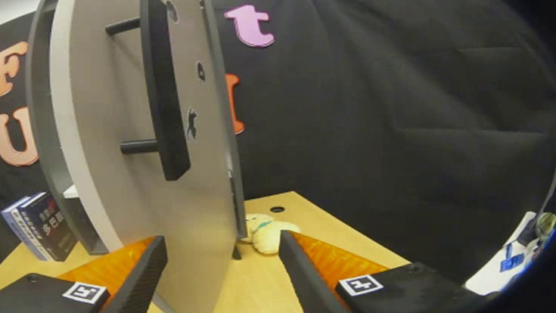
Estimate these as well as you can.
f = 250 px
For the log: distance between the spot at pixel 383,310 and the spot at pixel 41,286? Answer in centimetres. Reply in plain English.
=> ~12.5 centimeters
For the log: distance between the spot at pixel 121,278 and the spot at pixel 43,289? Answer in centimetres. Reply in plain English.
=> ~3.9 centimeters
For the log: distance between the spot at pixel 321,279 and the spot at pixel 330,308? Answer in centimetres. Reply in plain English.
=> ~2.3 centimeters
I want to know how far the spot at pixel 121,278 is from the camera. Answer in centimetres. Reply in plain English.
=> It's 8.1 centimeters away.
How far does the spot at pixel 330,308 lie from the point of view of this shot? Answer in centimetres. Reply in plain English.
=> It's about 7.1 centimeters away.
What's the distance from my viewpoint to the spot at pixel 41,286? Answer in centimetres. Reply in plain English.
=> Estimated at 4.7 centimeters.
